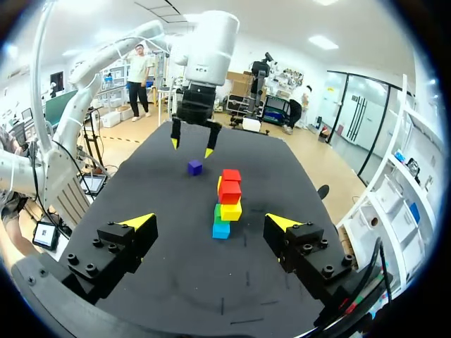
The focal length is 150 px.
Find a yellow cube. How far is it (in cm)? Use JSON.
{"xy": [230, 211], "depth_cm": 23.9}
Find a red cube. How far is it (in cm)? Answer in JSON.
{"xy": [229, 189], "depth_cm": 23.6}
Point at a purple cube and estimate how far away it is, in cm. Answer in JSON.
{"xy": [194, 165], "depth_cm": 42.6}
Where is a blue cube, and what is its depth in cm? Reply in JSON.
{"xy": [221, 230], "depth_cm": 26.7}
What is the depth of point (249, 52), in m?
3.365
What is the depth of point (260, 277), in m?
0.209
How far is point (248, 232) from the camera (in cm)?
30.0
